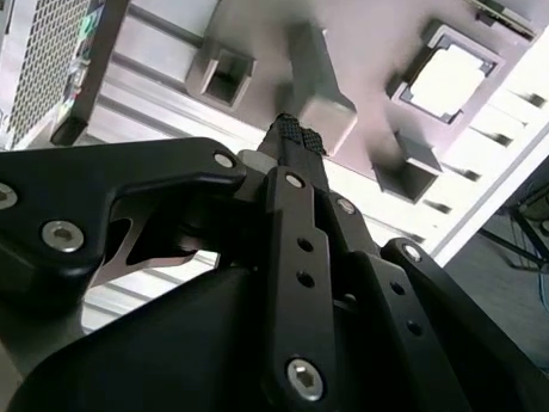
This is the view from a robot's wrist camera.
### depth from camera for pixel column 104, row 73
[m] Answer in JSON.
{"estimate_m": 0.344}

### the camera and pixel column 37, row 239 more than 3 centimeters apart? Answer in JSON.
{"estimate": true}

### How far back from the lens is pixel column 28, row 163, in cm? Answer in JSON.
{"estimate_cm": 8.1}

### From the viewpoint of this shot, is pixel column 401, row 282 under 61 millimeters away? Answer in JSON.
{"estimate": false}

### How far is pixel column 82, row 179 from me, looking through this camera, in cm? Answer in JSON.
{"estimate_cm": 8.4}

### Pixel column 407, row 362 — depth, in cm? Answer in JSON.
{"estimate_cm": 7.6}

